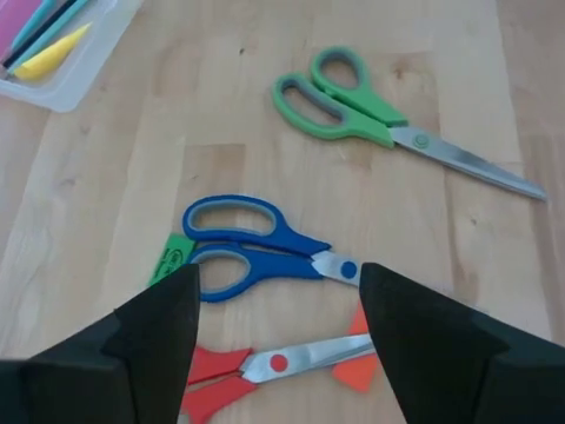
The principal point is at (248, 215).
Question: Taking the point where the gripper's fingers meet when closed as the origin, give the x, y, z location of the metal blade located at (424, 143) in mm along the camera axes, x right, y down, z forward.
Answer: (109, -68, 147)

Question: Compute the offset of the green eraser from the fingertips (where they meet when closed) in the camera frame, x right, y down, z forward, in mm.
Answer: (-57, 3, 155)

Question: Give the 3D coordinates of the red scissors relative to the camera origin, in mm, with the axis convention x right, y down, z forward.
Answer: (1, 91, 225)

